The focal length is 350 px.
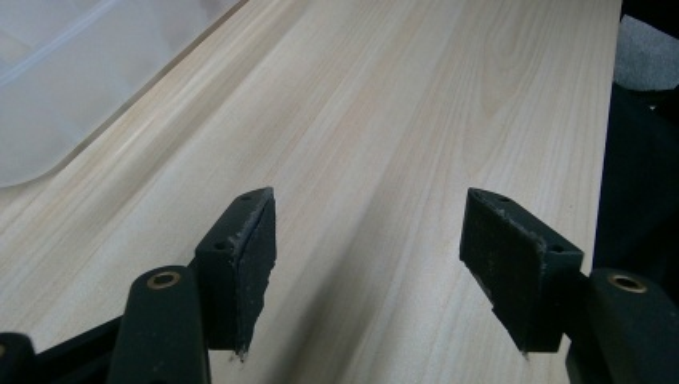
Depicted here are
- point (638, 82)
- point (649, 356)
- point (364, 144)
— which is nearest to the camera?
point (649, 356)

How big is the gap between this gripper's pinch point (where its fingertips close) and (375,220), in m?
0.040

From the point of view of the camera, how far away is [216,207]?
0.143m

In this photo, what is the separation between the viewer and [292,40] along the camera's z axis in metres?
0.187

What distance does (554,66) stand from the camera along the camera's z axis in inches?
8.54

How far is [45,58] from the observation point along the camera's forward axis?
0.100 metres

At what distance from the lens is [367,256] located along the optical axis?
146mm

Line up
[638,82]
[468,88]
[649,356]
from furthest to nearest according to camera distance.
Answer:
[638,82]
[468,88]
[649,356]

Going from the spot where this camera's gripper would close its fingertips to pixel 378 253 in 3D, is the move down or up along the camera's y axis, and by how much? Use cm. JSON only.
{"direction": "down", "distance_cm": 1.8}

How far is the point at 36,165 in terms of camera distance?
0.122 metres

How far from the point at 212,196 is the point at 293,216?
0.035 m

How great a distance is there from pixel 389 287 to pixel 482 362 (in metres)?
0.046

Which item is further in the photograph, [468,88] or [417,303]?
[468,88]

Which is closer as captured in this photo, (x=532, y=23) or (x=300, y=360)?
(x=300, y=360)

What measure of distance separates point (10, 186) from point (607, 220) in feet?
1.081

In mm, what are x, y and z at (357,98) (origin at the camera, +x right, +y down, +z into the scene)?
(9, -48, 179)

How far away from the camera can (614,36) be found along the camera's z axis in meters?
0.241

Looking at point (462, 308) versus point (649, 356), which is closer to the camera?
point (649, 356)

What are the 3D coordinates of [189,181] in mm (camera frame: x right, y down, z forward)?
(-63, -4, 145)

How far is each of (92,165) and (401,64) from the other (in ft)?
0.516

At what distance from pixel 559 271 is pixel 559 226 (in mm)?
117

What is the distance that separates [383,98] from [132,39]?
0.114 metres

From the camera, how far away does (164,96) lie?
0.159m

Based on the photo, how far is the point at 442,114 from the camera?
0.185 meters

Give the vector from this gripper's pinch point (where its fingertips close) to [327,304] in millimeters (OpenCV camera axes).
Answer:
(-14, 36, 22)

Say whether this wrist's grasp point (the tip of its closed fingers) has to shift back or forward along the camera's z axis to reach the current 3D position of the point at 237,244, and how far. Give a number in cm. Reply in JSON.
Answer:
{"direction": "back", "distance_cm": 4.3}

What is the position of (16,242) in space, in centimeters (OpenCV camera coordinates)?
(-11.7, 1.8, 12.5)
